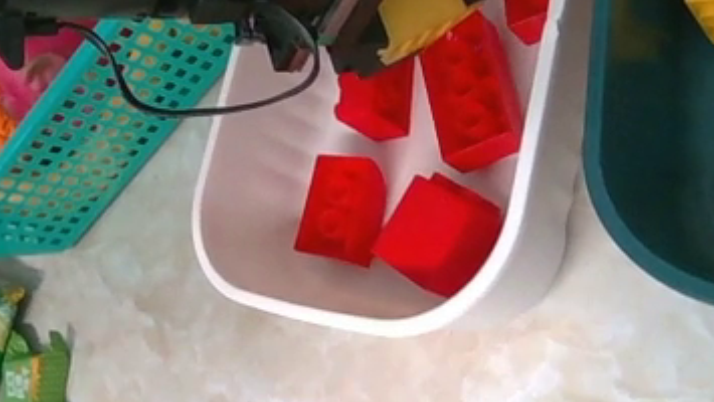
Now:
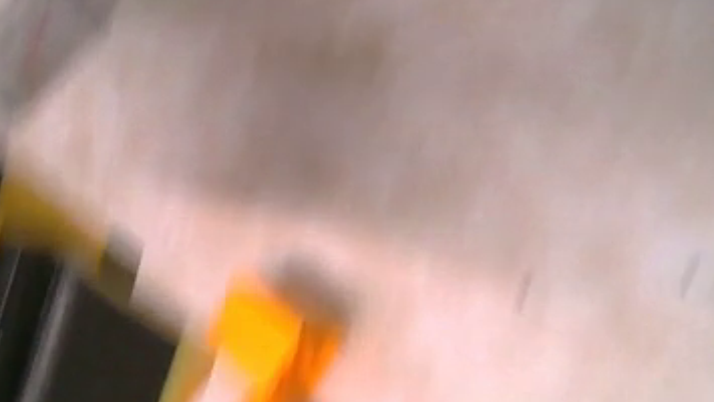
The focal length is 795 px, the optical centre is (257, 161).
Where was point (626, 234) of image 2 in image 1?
out of view
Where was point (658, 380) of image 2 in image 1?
out of view
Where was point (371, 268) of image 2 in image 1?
out of view
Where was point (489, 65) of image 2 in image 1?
out of view
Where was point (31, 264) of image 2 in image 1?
out of view
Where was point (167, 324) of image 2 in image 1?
out of view
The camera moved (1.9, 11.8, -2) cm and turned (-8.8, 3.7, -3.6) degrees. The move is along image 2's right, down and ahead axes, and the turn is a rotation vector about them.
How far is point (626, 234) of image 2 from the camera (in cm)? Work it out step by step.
In image 1: out of view, so can't triangulate
Depth ≈ 26.0 cm
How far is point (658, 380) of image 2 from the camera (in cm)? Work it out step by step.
In image 1: out of view, so can't triangulate
Depth ≈ 24.3 cm
